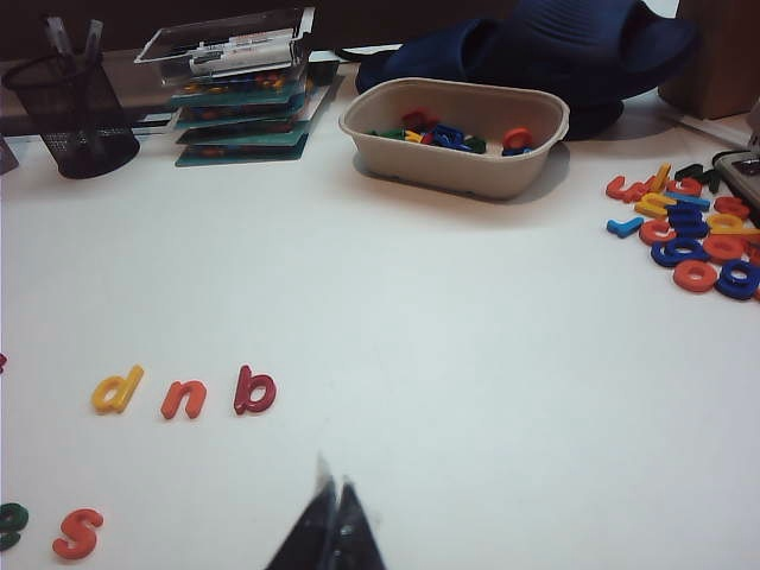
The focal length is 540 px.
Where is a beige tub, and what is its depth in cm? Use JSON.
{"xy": [457, 160], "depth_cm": 41.9}
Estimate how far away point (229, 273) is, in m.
0.41
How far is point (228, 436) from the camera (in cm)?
30.8
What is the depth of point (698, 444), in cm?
27.3
